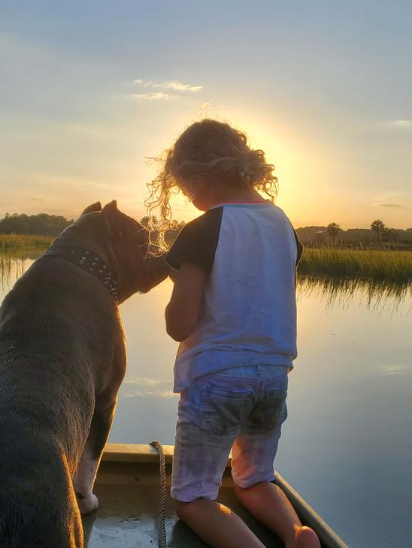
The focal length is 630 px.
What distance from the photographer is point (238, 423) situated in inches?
115

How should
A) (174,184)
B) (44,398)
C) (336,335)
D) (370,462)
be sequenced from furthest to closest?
(336,335) > (370,462) > (174,184) > (44,398)

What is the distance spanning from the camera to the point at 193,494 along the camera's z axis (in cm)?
291

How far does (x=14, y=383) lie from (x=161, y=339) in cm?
722

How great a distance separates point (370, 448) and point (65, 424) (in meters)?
4.04

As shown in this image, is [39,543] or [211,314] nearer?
[39,543]

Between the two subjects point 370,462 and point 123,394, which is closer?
point 370,462

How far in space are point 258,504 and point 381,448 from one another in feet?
8.89

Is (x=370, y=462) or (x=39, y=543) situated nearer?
(x=39, y=543)

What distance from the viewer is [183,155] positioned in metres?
3.29

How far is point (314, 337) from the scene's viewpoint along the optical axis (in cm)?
1035

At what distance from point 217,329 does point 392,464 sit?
9.57ft

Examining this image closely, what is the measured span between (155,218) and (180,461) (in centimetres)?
145

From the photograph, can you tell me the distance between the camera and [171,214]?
3601mm

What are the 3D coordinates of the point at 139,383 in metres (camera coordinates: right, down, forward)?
(-0.72, 1.19, 6.84)

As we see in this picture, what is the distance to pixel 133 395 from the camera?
6.41 metres

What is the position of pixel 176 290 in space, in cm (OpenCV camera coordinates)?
(-14, 8, 292)

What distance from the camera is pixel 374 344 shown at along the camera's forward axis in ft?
33.0

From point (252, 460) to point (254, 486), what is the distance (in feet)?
0.45

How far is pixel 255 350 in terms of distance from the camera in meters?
2.89

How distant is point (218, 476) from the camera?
2.97 m

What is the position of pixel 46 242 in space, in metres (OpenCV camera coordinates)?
(-7.20, -1.44, 28.33)

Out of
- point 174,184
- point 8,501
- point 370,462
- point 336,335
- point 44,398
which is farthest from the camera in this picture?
point 336,335
